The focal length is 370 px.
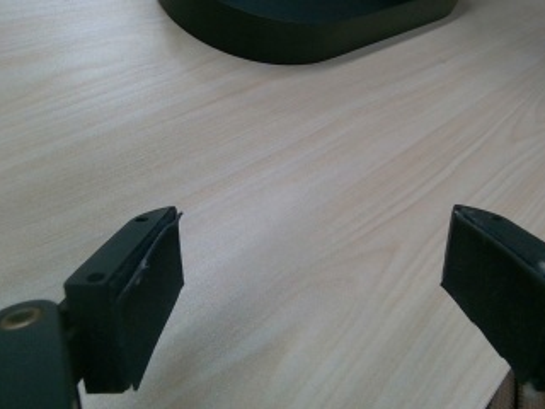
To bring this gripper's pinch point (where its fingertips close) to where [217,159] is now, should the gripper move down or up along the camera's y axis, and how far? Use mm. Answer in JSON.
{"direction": "up", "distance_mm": 30}

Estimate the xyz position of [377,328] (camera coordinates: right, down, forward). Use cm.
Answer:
(4.4, 5.2, 15.4)

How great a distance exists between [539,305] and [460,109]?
0.22 metres

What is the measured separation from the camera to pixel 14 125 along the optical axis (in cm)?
16.8

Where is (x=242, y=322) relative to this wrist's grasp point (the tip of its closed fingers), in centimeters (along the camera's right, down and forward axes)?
(-2.3, 3.8, 3.0)

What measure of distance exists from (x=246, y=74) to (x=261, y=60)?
0.054 ft

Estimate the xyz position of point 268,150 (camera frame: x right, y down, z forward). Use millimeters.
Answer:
(-2, -28, 193)

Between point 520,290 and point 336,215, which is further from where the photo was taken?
point 336,215

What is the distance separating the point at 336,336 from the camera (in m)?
0.15

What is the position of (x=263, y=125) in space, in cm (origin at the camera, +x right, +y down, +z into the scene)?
(-0.5, -4.3, 20.2)

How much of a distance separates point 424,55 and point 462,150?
9.4 cm

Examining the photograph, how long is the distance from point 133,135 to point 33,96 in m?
0.05

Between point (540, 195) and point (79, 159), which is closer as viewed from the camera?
point (79, 159)

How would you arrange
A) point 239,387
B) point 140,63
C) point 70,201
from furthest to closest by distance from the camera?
point 140,63, point 70,201, point 239,387

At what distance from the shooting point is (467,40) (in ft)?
1.01

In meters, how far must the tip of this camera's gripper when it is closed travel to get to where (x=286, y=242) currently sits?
0.05

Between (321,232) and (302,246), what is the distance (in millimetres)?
12

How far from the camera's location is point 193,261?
153 millimetres

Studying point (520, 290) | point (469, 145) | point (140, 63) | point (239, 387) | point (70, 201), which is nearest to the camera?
point (520, 290)

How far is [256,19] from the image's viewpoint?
206 millimetres

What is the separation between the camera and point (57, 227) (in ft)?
0.48

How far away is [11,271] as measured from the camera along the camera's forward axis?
0.444 feet

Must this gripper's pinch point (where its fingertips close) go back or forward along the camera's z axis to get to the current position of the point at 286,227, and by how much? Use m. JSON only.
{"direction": "forward", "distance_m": 0.058}

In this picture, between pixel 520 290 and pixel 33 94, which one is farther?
pixel 33 94

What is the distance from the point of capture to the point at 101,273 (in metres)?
0.07

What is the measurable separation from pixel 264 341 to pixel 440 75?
231 millimetres

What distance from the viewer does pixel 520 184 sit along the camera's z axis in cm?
22.3
